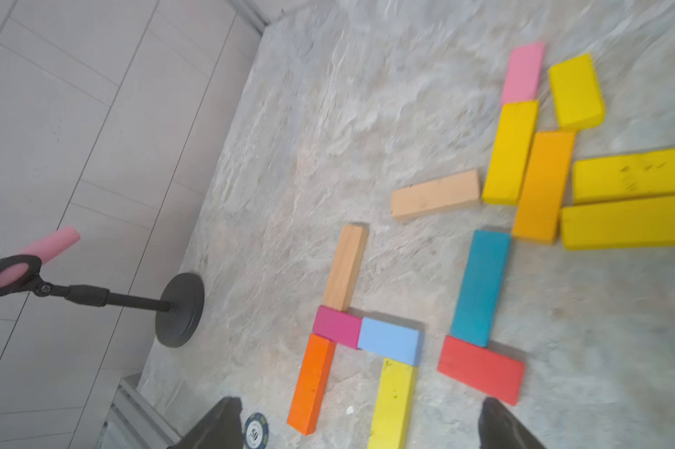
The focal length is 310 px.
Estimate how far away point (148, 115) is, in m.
0.56
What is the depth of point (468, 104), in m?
0.33
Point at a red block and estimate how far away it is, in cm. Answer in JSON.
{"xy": [492, 373], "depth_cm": 23.3}
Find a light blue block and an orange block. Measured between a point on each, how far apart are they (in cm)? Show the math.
Light blue block: pixel (489, 250), depth ≈ 26.0 cm
Orange block: pixel (537, 217), depth ≈ 24.7 cm
Difference in the image plane ≈ 4.3 cm
Depth difference = 26.0 − 24.7 = 1.3 cm
Distance = √(difference in the image plane² + depth difference²) = √(4.3² + 1.3²) = 4.5 cm
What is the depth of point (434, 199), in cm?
30.3
